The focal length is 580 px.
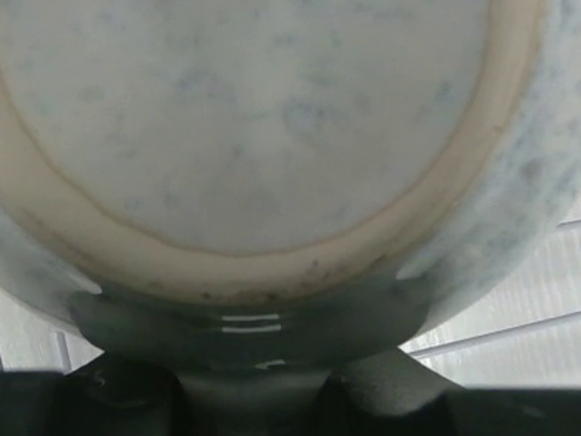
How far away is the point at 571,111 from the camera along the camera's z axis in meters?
0.076

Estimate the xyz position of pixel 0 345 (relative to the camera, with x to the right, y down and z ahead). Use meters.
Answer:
(-0.085, 0.037, 0.164)

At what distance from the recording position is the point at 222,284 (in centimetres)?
7.4

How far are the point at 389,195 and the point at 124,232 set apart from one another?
35mm

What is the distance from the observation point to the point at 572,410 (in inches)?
1.33

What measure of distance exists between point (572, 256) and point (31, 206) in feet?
0.599

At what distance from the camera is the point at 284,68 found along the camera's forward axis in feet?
0.237

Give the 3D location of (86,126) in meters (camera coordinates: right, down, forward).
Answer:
(-0.026, -0.012, 0.072)

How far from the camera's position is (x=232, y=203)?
74 mm

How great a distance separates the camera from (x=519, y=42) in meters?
0.073

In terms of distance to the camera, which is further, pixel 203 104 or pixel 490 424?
pixel 203 104

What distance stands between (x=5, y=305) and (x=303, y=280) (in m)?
0.124

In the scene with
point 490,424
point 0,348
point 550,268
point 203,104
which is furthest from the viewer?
point 550,268

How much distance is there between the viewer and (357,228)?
7.6 centimetres

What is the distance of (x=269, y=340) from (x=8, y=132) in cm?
4.3

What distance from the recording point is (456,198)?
0.076 m

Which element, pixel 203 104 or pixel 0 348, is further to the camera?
pixel 0 348

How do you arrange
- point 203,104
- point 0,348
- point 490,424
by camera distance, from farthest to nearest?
point 0,348, point 203,104, point 490,424

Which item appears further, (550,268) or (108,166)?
(550,268)

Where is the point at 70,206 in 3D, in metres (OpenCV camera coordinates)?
(-0.028, -0.002, 0.073)

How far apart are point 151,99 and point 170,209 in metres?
0.014

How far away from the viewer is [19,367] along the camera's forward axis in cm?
16.6
